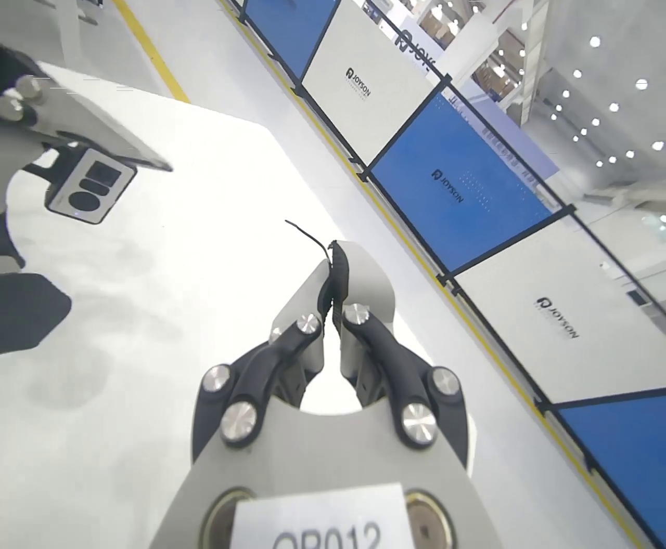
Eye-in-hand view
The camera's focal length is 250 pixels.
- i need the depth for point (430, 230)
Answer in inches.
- It's roughly 88.4 in from the lens.
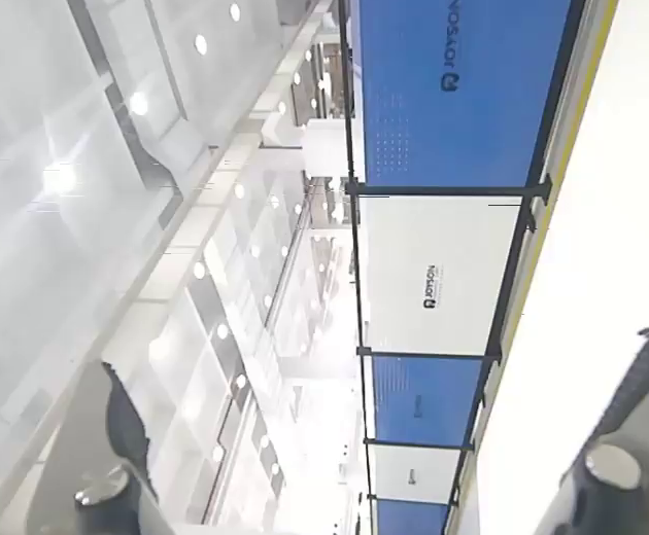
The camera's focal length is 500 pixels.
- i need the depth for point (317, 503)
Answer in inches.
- It's roughly 238.6 in from the lens.
